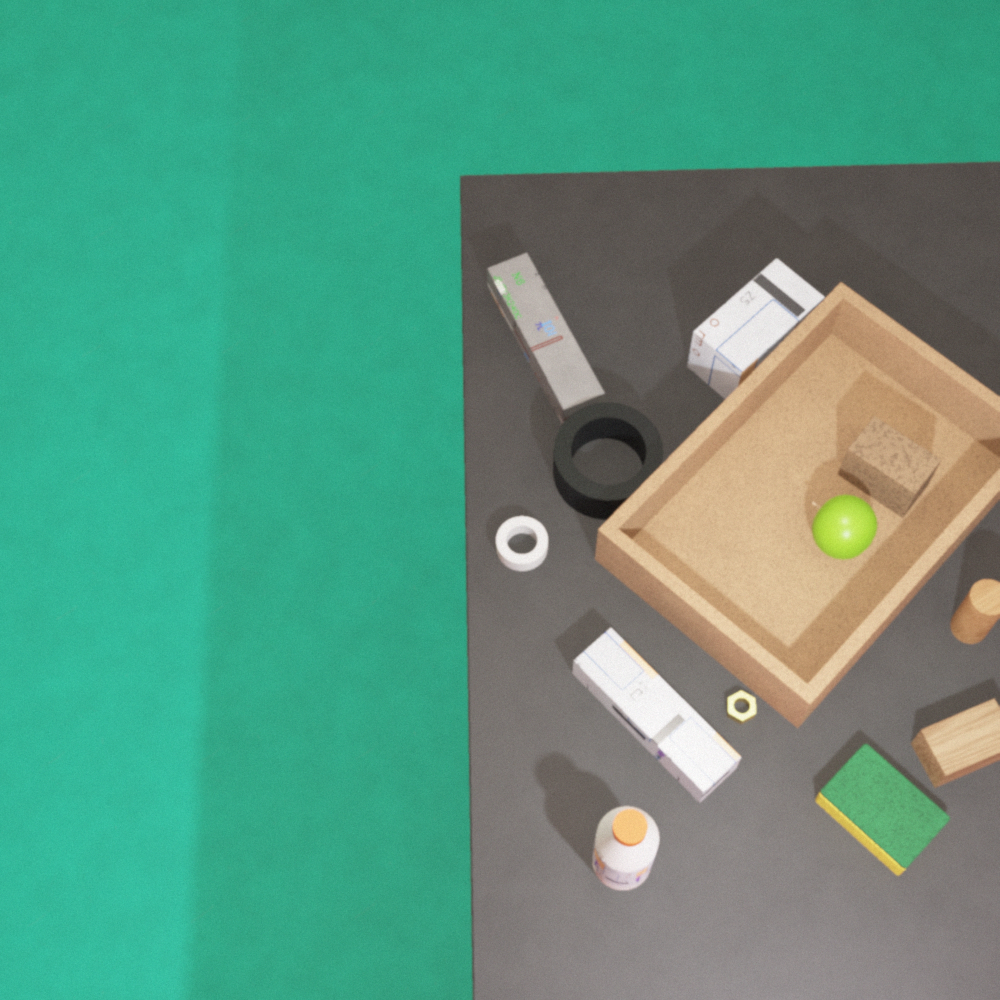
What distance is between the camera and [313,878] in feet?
7.166

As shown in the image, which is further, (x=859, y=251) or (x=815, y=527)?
(x=859, y=251)

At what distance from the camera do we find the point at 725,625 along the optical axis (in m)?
1.551

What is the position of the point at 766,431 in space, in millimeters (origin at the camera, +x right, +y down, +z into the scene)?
(278, -71, 1717)

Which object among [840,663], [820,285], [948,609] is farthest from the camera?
[820,285]

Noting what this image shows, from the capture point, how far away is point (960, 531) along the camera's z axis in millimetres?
1589

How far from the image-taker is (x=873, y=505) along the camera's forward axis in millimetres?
1681

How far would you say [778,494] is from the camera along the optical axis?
1.687m

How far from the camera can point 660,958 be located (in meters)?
1.497

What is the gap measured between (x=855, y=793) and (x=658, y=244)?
0.646 meters

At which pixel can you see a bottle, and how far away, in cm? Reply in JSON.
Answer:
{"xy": [625, 848], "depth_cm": 142.4}

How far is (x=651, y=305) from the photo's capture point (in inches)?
70.34

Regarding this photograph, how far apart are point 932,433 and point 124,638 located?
1187 millimetres

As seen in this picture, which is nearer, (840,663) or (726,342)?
(840,663)

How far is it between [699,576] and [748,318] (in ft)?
0.892

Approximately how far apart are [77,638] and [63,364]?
0.449 metres

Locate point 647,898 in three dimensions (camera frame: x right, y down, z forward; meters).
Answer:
(0.136, 0.367, 1.520)

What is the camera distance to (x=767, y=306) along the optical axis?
1.698m
